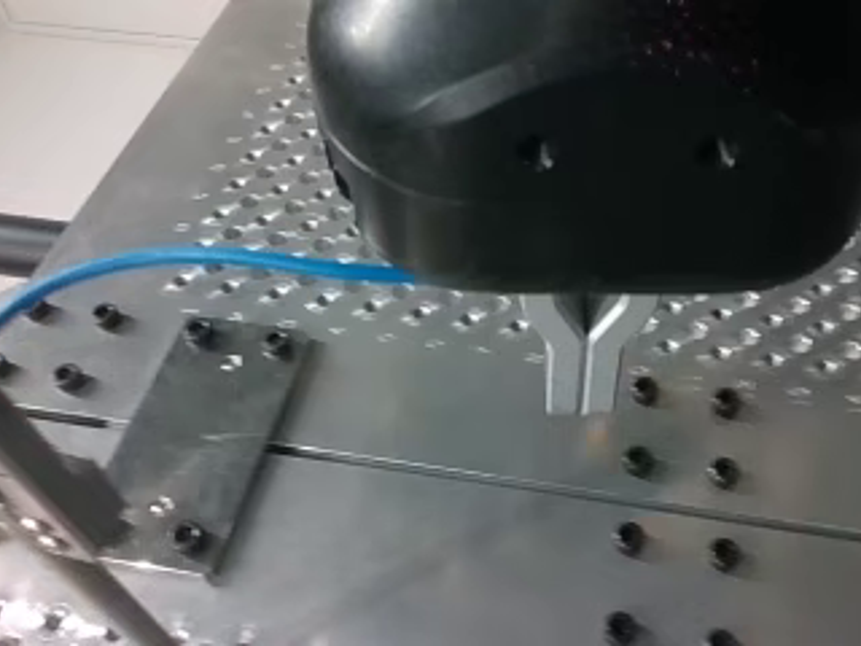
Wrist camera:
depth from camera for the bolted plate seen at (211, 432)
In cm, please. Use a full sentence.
The estimated depth of the bolted plate seen at (211, 432) from the camera is 29.0 cm.
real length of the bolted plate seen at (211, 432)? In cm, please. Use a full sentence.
In real life, the bolted plate seen at (211, 432) is about 9.5 cm long.
